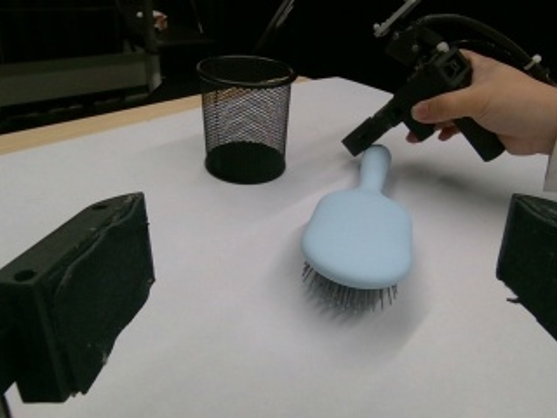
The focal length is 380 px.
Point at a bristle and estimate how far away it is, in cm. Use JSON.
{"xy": [354, 300], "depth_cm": 25.9}
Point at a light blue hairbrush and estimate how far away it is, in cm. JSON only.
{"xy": [355, 241], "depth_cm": 24.4}
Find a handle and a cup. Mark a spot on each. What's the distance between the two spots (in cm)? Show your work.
Handle: pixel (376, 157), depth ≈ 37.5 cm
Cup: pixel (256, 161), depth ≈ 35.4 cm
Difference across the image ≈ 11.7 cm
Depth difference = 37.5 − 35.4 = 2.1 cm
Total distance = √(difference across the image² + depth difference²) = √(11.7² + 2.1²) = 11.9 cm
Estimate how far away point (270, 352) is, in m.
0.218
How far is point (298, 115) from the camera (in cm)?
53.2
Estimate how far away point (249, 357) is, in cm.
21.4
